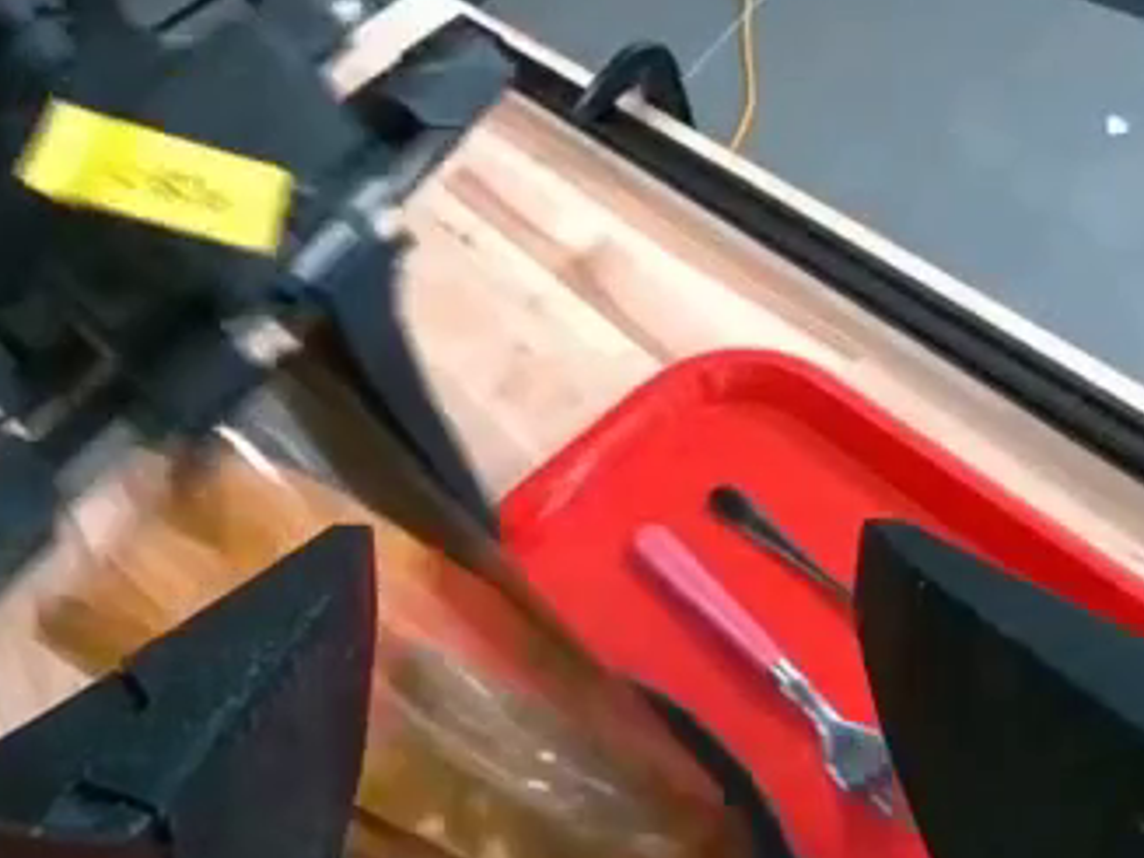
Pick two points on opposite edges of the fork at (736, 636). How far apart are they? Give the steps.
Real span ≈ 16.1 cm
Opposite edges: (634, 534), (889, 789)
Apparent span = √((889 - 634)² + (789 - 534)²) = 361 px
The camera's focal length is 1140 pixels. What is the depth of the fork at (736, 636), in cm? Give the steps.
Depth = focal length · real span / apparent span = 1140 · 16.1 / 361 = 50.8 cm
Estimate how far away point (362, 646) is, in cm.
9.7
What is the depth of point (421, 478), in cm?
28.0
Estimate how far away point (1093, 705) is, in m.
0.070
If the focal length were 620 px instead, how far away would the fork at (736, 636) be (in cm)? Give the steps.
Depth = focal length · real span / apparent span = 620 · 16.1 / 361 = 27.7 cm
